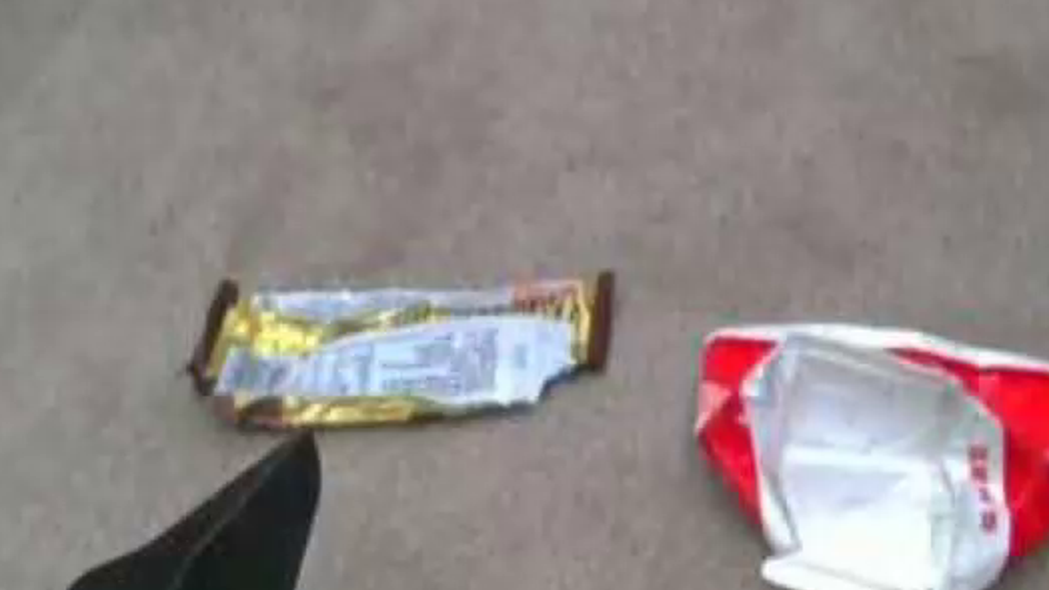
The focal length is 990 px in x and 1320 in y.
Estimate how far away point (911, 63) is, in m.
0.57
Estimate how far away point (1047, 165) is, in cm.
50.2
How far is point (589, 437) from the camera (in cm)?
43.0
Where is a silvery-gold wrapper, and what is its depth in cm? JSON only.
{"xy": [393, 355], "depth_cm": 46.5}
